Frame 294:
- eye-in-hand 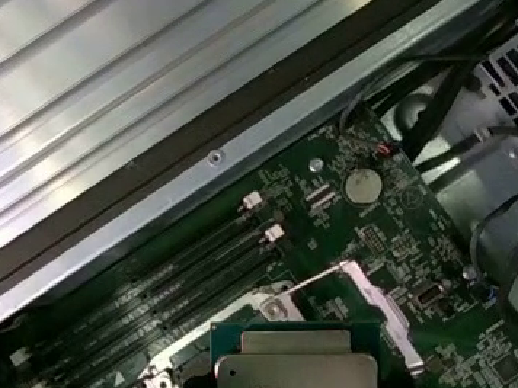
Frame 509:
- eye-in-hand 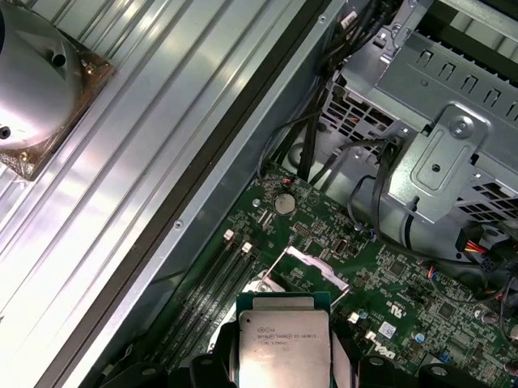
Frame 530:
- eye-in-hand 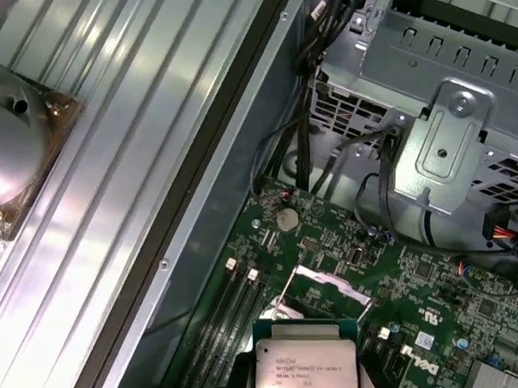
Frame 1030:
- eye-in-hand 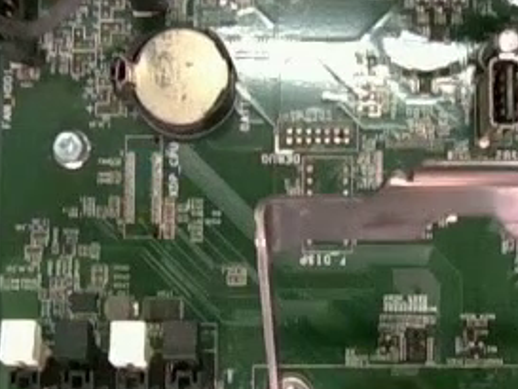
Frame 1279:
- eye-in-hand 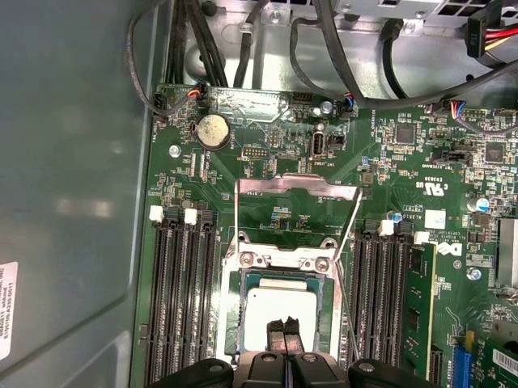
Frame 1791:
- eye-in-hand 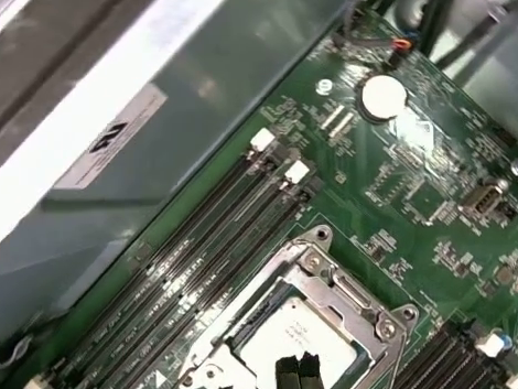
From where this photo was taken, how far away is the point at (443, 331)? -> Roughly 7.9 inches
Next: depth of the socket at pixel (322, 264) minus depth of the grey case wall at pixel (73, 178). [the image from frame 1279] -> Roughly 2.6 inches
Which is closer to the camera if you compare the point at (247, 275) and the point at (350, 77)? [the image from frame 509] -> The point at (350, 77)
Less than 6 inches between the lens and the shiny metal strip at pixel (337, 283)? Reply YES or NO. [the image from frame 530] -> NO
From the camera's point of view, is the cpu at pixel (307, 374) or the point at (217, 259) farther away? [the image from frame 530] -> The point at (217, 259)
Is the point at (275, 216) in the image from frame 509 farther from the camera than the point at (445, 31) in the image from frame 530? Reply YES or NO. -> YES
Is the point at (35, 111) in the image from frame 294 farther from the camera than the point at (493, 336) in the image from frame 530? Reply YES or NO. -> YES
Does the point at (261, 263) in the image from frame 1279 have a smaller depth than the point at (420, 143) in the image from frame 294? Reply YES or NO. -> YES
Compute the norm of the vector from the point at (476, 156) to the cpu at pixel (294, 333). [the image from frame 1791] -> Roughly 4.7 inches
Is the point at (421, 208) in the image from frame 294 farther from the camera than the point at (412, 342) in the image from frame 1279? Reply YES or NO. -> YES
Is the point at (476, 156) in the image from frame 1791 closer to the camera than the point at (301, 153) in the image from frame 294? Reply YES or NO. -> YES
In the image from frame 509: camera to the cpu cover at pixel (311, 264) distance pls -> Roughly 12.1 inches
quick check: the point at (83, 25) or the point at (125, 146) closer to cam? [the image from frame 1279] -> The point at (83, 25)
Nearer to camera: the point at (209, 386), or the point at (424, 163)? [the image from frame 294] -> The point at (209, 386)
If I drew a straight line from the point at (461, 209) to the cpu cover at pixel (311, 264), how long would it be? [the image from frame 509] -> Roughly 6.1 inches
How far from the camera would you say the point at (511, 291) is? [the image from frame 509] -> Roughly 11.4 inches
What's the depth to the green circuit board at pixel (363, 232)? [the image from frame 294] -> Roughly 12.6 inches
